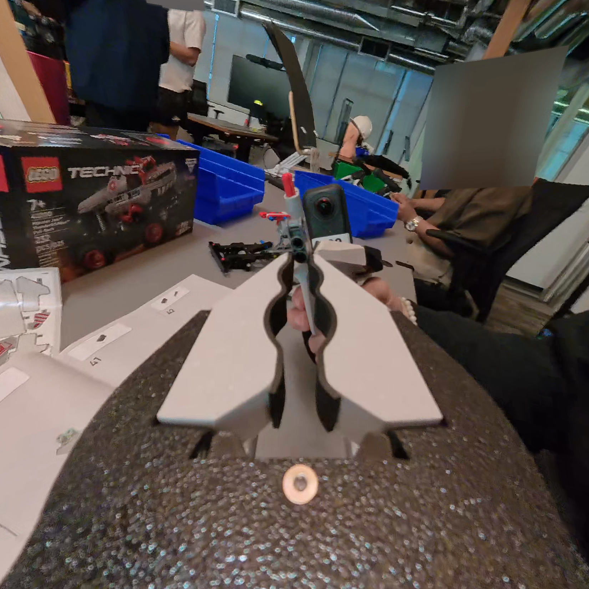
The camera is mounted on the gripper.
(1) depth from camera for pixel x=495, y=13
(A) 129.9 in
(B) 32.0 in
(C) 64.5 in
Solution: A
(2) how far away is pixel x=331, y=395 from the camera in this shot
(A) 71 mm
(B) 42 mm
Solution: A
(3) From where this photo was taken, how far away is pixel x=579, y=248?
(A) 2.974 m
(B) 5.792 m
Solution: A
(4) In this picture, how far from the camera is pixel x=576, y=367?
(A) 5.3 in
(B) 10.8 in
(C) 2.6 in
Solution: B
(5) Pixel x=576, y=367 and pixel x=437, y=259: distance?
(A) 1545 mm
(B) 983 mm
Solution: B
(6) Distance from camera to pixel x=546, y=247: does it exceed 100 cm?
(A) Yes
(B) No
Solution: A
